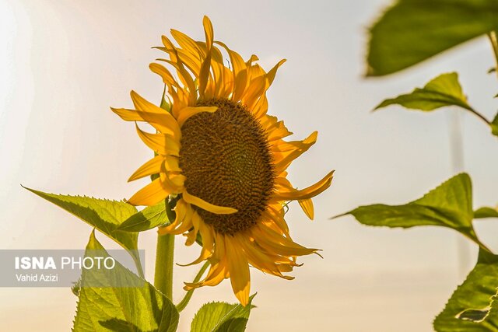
Estimate the distance between the camera and the sunflower.
about 81.2 cm
I need to know if the sunflower stem seen at 164,264 is closer than 35 cm to the camera.
no
Seen from the camera, which is farther off, the green leaf seen at 428,210 or the point at 242,92?
the point at 242,92
Give me the depth of the yellow petal seen at 238,270.
about 81.4 cm
